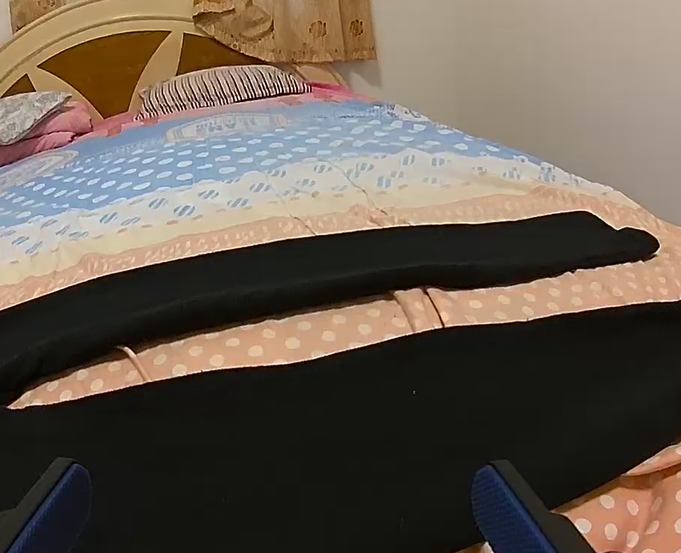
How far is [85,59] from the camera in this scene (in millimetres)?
1513

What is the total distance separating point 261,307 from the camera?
12.76 inches

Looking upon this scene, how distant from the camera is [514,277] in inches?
14.29

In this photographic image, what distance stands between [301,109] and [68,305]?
1103 mm

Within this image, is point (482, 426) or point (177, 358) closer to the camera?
point (482, 426)

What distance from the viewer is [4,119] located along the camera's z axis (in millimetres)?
1131

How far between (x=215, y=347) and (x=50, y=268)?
36.2 cm

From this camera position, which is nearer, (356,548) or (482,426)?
(356,548)

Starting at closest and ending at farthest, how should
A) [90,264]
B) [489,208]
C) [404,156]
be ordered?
[90,264] < [489,208] < [404,156]

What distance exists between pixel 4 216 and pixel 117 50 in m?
1.195

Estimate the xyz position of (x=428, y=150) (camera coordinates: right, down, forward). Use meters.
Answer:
(0.177, -0.249, 0.875)

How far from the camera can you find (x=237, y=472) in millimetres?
215

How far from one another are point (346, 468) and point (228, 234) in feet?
1.284

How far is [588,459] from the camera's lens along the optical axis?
21.5cm

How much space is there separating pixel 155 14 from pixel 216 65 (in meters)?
0.348

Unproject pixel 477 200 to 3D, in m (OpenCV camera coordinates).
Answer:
(0.195, -0.109, 0.627)

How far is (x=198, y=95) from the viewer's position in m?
1.523

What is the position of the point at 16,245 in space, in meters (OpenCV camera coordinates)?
(-0.495, -0.062, 0.583)

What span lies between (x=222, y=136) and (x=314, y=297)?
849 mm

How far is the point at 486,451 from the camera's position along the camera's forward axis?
0.222 metres

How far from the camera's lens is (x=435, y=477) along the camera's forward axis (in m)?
0.212

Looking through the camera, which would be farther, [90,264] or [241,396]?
[90,264]

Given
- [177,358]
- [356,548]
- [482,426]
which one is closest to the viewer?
[356,548]
